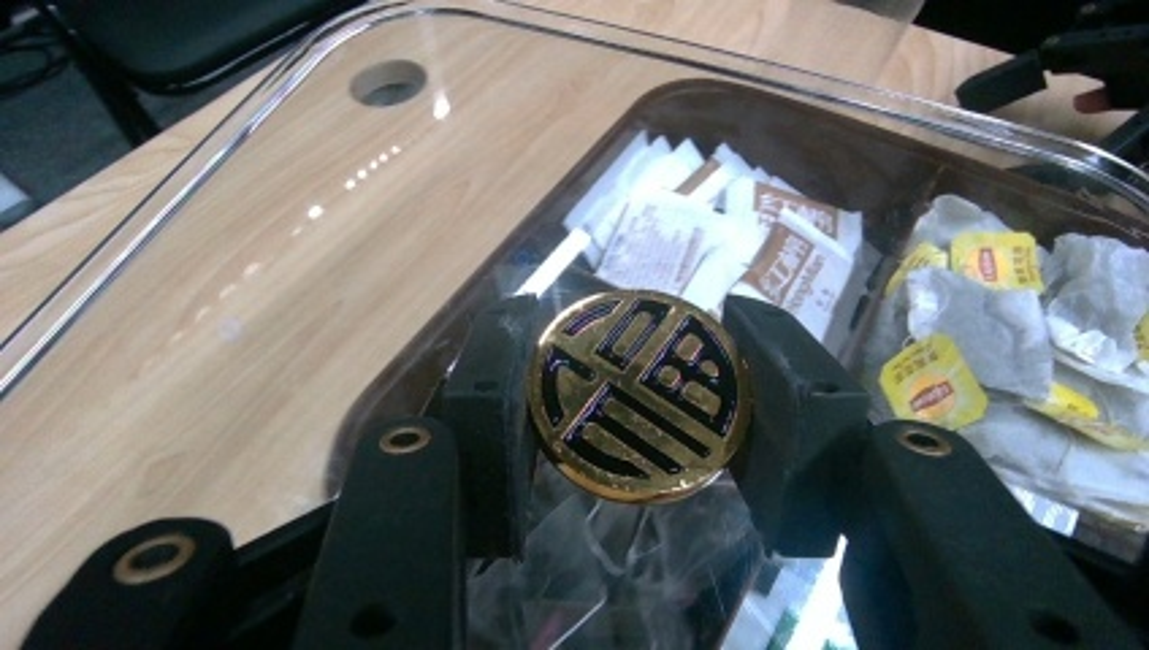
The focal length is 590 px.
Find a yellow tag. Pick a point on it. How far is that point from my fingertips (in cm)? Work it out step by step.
Where the fingertips would meet: pixel (624, 364), depth ~ 11.4 cm
Yellow tag: pixel (928, 380), depth ~ 19.6 cm
Ahead = object depth - fingertip depth = 19.6 - 11.4 = 8.2 cm
Right of the fingertips ~ 10.9 cm
Down from the fingertips ~ 1.1 cm
Distance = sqrt(ahead**2 + right**2 + down**2) = sqrt(8.2**2 + 10.9**2 + 1.1**2) = 13.7 cm
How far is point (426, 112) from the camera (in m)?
0.362
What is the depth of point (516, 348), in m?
0.087
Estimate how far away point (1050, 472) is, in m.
0.176
